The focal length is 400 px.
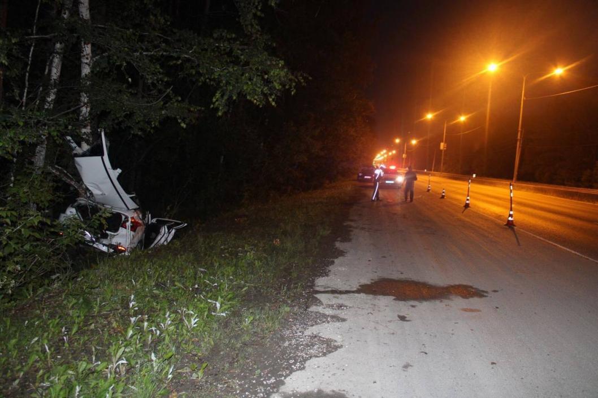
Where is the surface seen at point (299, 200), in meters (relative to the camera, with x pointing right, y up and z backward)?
(0.04, -0.09, -20.23)

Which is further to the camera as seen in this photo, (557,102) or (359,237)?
(557,102)

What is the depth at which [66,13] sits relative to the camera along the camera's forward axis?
25.4 ft

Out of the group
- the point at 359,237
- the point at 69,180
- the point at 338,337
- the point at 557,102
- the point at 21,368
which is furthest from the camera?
the point at 557,102

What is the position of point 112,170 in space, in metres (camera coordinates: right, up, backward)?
(-3.81, 0.58, -8.24)

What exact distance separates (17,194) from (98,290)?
188 centimetres

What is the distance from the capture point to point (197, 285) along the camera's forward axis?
19.4 feet

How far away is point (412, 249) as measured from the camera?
9.72m

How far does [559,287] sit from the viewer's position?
6.78m

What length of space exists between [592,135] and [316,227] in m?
41.7

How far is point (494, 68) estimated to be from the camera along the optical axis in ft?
86.9

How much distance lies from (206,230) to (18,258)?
5.91 m

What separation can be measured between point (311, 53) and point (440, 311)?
68.8 feet

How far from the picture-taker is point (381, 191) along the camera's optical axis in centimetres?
2895

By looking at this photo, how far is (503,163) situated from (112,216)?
203 ft

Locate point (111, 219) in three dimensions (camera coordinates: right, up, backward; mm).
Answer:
(-4016, -448, -8625)

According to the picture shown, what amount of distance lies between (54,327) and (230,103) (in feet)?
48.2

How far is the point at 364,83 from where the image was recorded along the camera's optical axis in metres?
33.7

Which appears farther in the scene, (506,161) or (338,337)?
(506,161)

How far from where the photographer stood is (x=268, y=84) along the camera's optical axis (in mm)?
8039

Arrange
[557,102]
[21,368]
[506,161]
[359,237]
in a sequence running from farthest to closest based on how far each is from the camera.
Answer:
[506,161]
[557,102]
[359,237]
[21,368]

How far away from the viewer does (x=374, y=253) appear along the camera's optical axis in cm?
932
